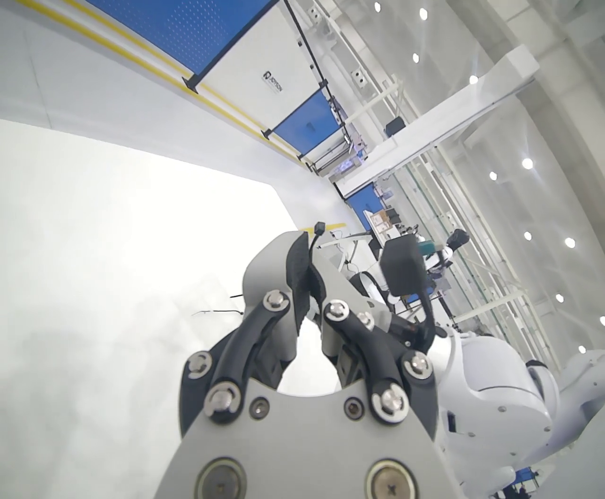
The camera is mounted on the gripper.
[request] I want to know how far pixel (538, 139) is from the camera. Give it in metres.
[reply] Roughly 3.328 m.
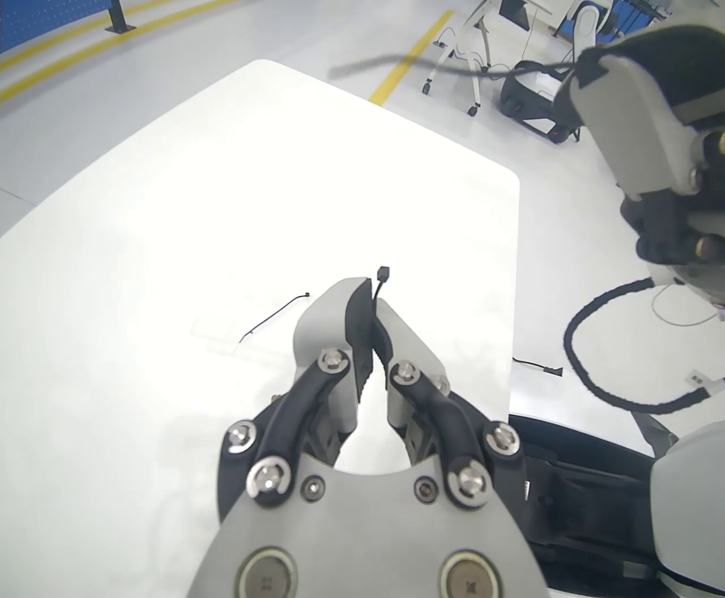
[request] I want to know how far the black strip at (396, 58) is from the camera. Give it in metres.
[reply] Roughly 2.162 m.
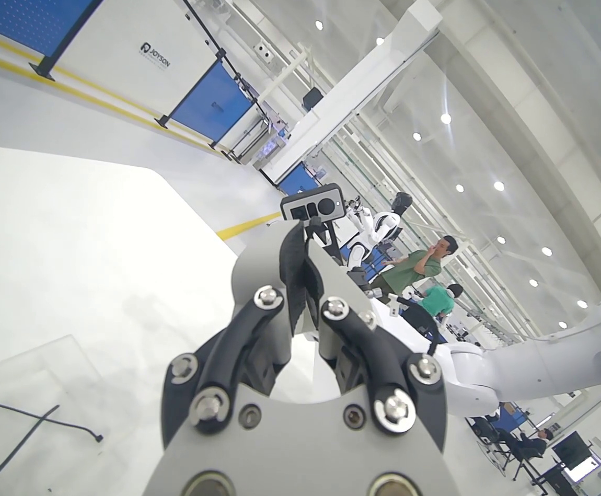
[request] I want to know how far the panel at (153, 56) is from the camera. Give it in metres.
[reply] Roughly 2.136 m.
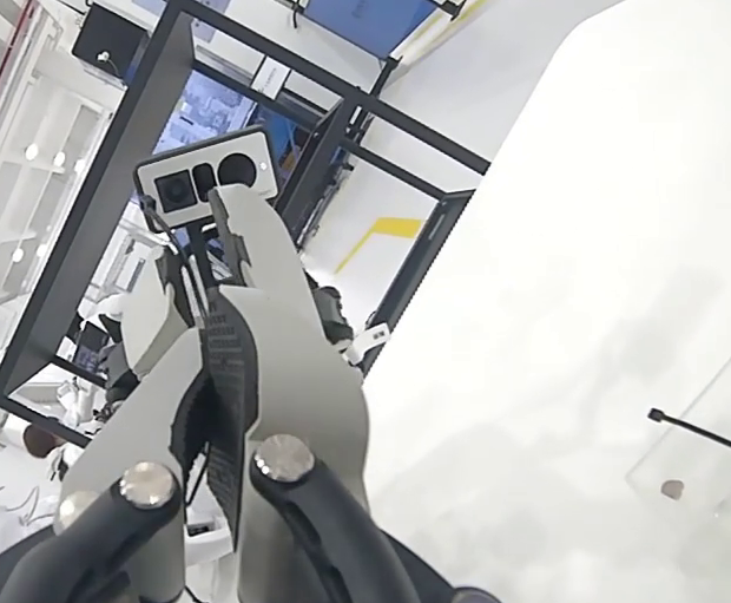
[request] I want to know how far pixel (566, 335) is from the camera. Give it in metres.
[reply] Roughly 0.421 m.
